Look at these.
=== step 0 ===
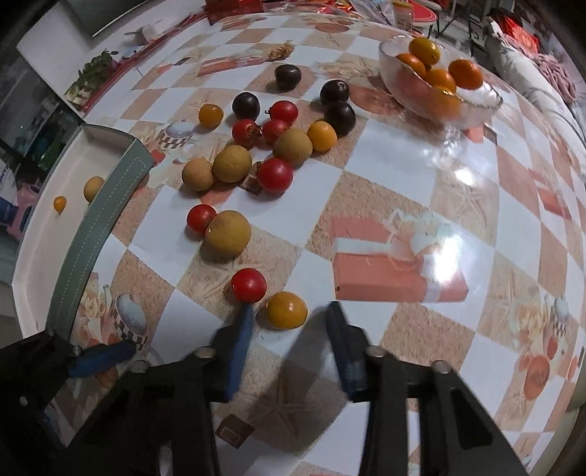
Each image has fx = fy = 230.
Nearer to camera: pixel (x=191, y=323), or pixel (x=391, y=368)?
Pixel (x=391, y=368).

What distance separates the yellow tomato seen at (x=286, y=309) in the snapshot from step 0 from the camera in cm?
11.3 centimeters.

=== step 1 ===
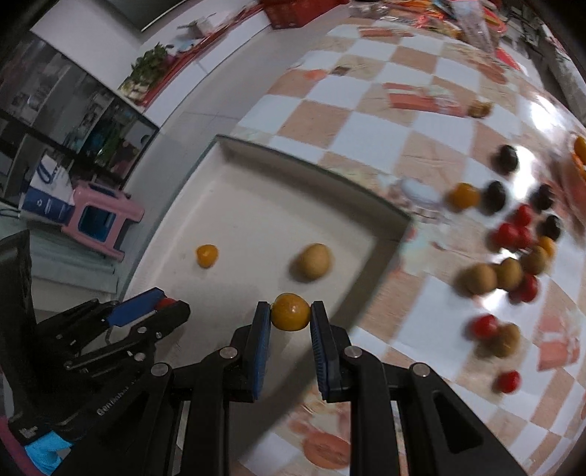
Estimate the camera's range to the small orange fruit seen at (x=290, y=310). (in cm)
11.1 centimeters.

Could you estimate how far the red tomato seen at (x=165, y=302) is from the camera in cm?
16.0 centimeters.

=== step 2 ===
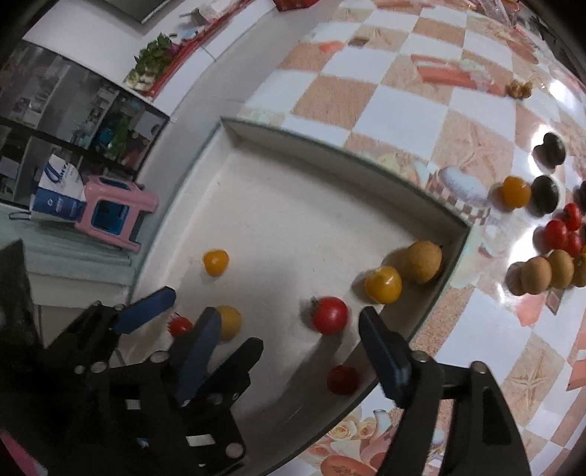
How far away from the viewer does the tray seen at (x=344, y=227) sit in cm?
15.1 centimeters.

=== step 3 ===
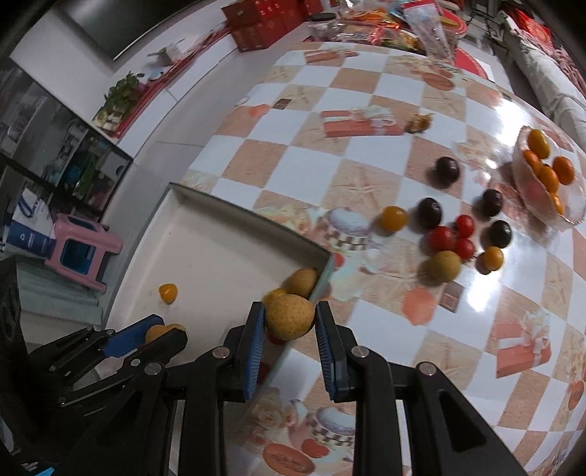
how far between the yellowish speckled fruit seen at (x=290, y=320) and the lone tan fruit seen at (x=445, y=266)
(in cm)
12.8 centimeters.

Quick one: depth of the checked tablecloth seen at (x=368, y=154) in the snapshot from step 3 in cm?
22.3 centimeters.

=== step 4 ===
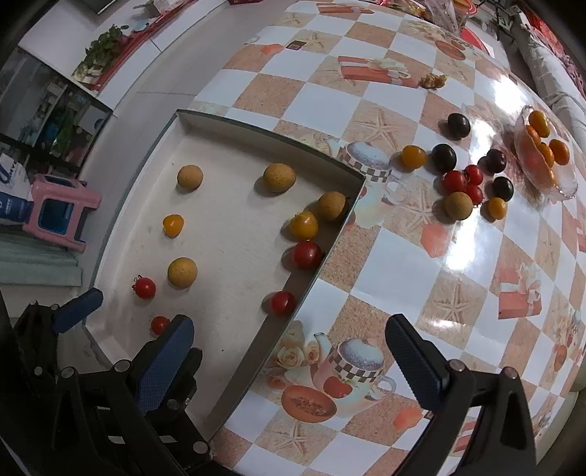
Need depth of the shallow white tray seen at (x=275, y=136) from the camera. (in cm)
17.8 centimeters.

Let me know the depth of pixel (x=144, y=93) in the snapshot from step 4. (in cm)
105.7 centimeters.

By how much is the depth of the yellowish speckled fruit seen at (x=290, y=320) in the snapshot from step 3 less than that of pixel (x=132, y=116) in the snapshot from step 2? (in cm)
97.0 centimeters.

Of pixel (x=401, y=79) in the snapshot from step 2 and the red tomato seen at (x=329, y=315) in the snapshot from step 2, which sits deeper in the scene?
Pixel (x=401, y=79) in the snapshot from step 2.

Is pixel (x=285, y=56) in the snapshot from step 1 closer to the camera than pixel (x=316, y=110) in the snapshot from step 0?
No.

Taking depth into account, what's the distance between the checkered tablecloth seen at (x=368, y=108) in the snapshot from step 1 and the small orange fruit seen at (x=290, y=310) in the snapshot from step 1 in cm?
22.3 centimeters.

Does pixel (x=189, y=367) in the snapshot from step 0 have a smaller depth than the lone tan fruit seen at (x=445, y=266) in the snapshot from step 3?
Yes.

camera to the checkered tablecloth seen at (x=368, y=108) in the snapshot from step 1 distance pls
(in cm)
21.4 centimeters.

